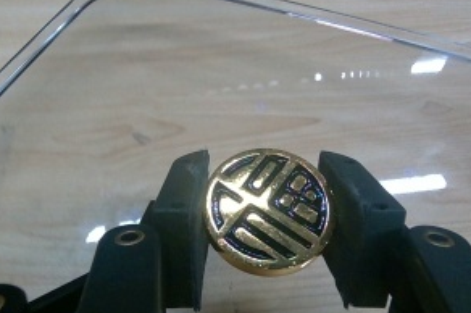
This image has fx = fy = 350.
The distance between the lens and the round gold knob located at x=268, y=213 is 8.7cm.
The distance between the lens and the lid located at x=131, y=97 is 18.7cm.
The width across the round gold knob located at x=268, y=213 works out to 3.1cm.
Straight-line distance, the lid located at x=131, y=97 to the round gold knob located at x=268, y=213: 12.8cm.
